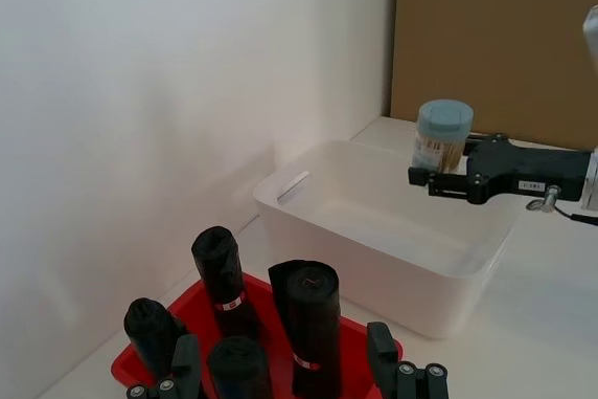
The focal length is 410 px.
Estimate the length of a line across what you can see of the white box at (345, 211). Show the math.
True size ≈ 30.4 cm
Opposite edges: (267, 177), (489, 275)
Apparent size = √((489 − 267)² + (275 − 177)²) = 243 px
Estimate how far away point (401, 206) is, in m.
0.628
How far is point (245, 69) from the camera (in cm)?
58.6
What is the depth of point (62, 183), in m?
0.424
